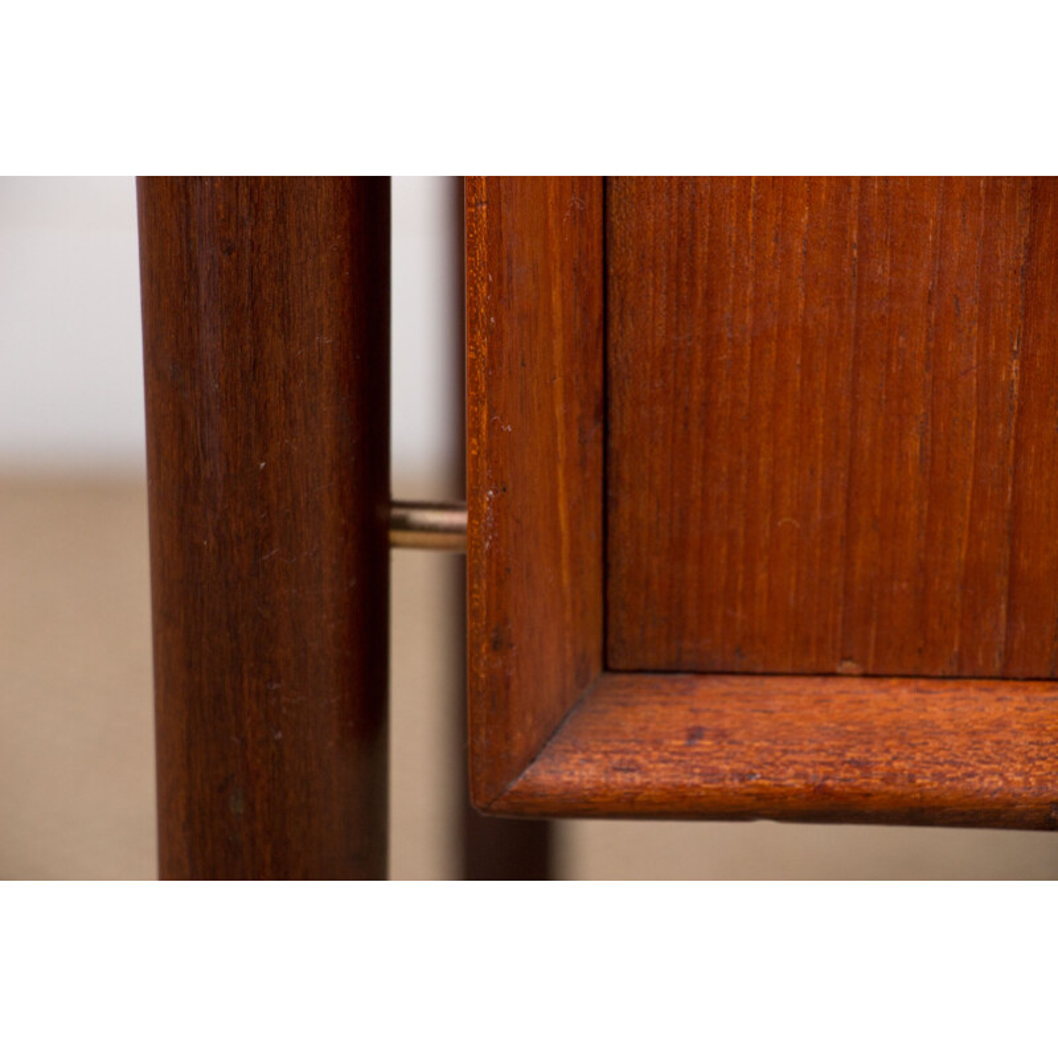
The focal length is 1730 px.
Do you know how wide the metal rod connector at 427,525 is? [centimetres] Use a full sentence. The estimated width of the metal rod connector at 427,525 is 0.8 centimetres.
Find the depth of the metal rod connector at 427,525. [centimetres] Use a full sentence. The metal rod connector at 427,525 has a depth from the camera of 29.2 centimetres.
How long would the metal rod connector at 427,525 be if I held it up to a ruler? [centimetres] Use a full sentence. Along its longest axis, the metal rod connector at 427,525 measures 1.3 centimetres.
